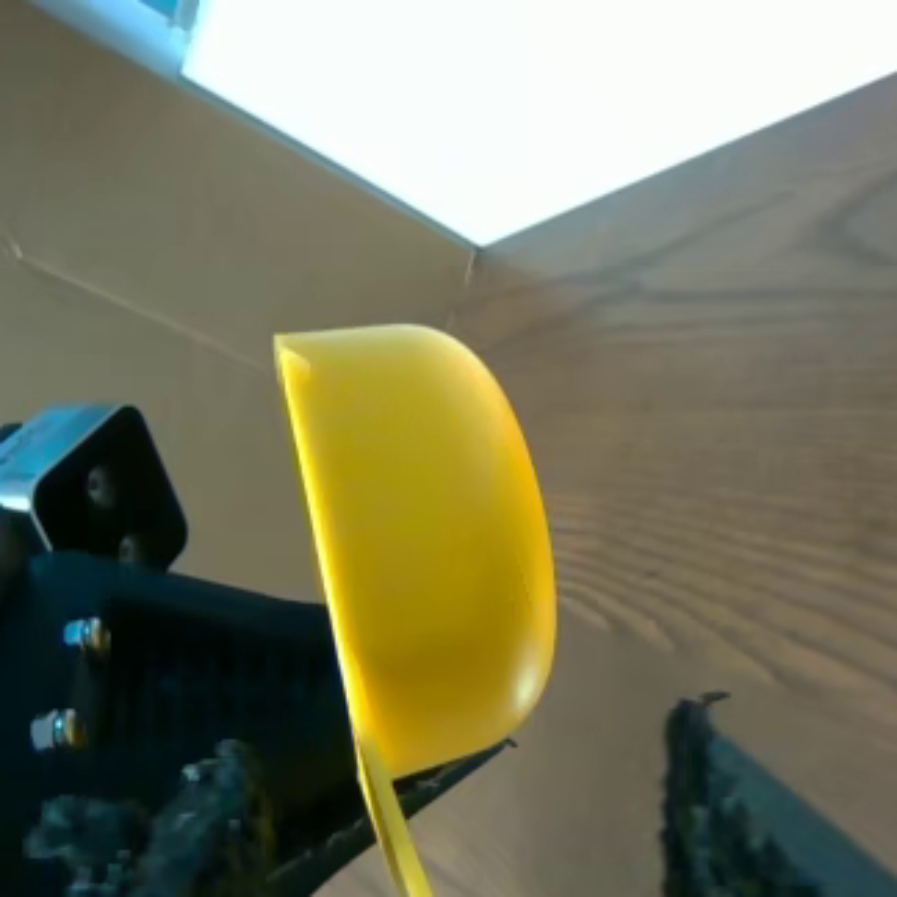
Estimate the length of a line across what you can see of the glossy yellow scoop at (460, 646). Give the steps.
Real size ≈ 3.0 cm
Edge pixels: (344, 670), (553, 628)
Size in the image = sqrt((553 - 344)^2 + (670 - 628)^2) = 213 px
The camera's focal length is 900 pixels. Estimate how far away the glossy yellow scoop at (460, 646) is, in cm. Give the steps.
Distance from the camera = focal length * real size / size in the image = 900 * 3.0 / 213 = 12.7 cm
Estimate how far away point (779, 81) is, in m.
0.55
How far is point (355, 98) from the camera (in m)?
0.80
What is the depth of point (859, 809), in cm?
35.5
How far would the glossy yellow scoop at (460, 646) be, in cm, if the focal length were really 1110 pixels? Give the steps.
Distance from the camera = focal length * real size / size in the image = 1110 * 3.0 / 213 = 15.6 cm
